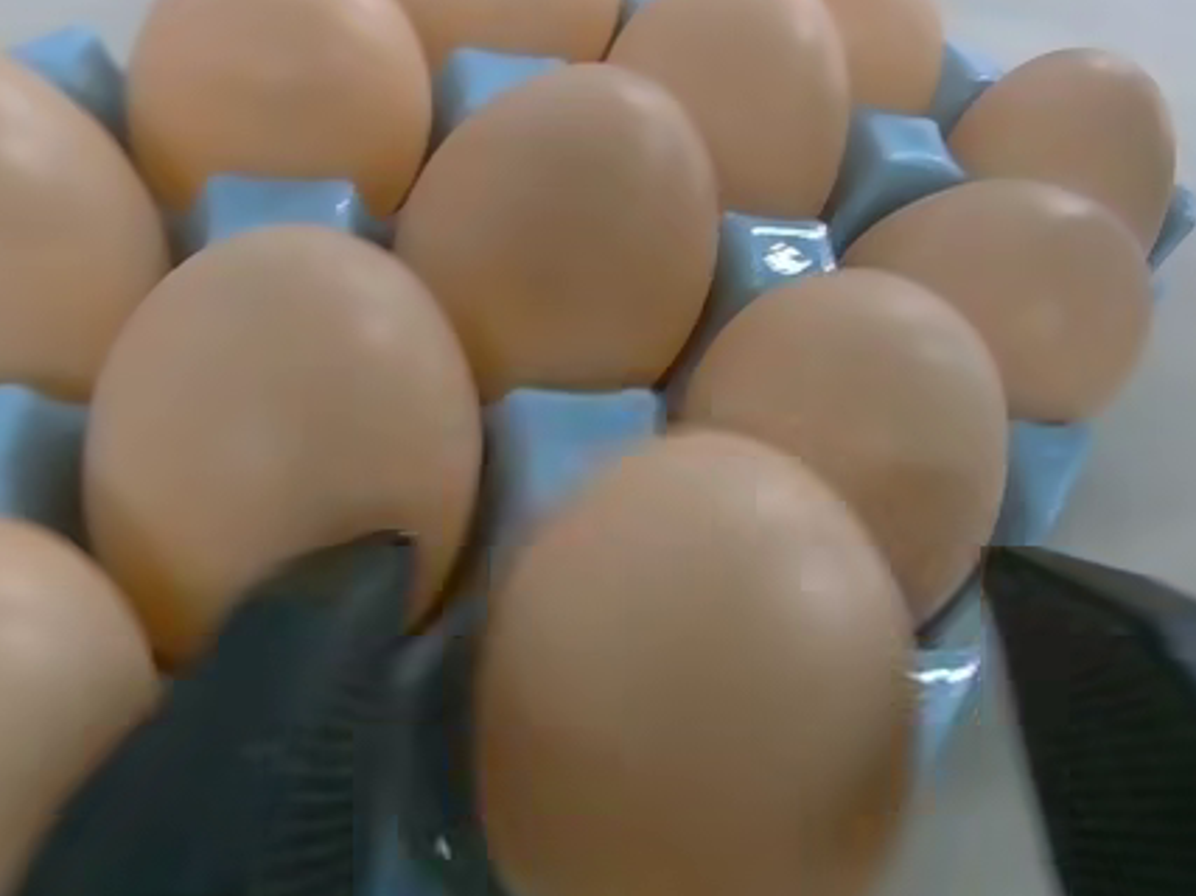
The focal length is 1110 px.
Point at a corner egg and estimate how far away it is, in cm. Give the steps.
Position in the image: (281, 401)
Edges: (85, 473), (475, 394)
Apparent span = √((475 - 85)² + (473 - 394)²) = 398 px
Real span ≈ 3.8 cm
Distance from the camera = focal length × real span / apparent span = 1110 × 3.8 / 398 = 10.6 cm
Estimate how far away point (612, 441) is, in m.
0.120
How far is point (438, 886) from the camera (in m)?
0.093
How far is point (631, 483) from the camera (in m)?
0.095
